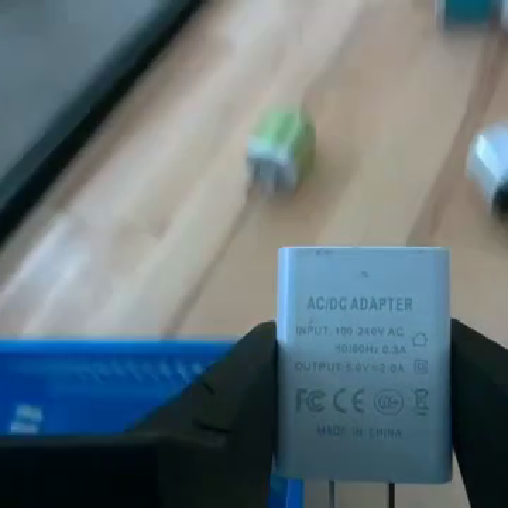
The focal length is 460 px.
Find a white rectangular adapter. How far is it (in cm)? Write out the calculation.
Position in the image: (364, 305)
Endpoints: (364, 247), (364, 480)
Size in the image = 480 - 247 = 233 px
True size ≈ 4.6 cm
Distance from the camera = focal length * true size / size in the image = 460 * 4.6 / 233 = 9.1 cm
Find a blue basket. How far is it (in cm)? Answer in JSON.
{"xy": [20, 387], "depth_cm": 20.3}
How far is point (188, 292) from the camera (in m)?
0.242
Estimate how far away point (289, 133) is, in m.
0.249
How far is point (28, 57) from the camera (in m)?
1.865
